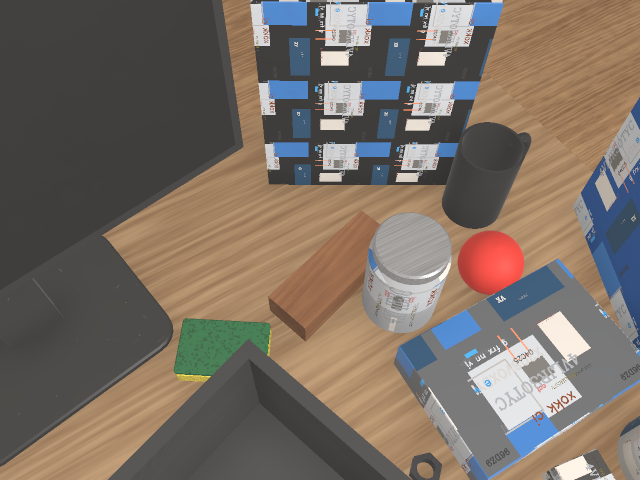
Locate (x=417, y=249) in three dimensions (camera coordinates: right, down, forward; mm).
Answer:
(87, 8, 556)

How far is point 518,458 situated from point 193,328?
0.321 meters

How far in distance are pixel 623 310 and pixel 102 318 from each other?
531mm

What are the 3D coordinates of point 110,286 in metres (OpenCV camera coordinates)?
(-0.220, 0.049, 0.655)

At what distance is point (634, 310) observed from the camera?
617 mm

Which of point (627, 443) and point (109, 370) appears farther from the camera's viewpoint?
point (109, 370)

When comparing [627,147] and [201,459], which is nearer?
[201,459]

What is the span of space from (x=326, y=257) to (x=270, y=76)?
19.0 cm

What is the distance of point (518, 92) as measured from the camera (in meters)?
1.790

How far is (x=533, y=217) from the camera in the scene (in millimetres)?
718

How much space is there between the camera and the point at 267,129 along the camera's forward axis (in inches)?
25.83

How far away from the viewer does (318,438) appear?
0.520 m

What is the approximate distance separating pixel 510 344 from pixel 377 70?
0.937ft

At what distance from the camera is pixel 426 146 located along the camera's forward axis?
2.232ft

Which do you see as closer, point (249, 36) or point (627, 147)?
point (627, 147)

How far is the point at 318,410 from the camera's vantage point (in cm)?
47.8

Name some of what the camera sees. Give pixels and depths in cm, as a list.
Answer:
- sponge (214, 345): 60.6 cm
- nut (428, 460): 56.5 cm

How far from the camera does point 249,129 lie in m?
0.784
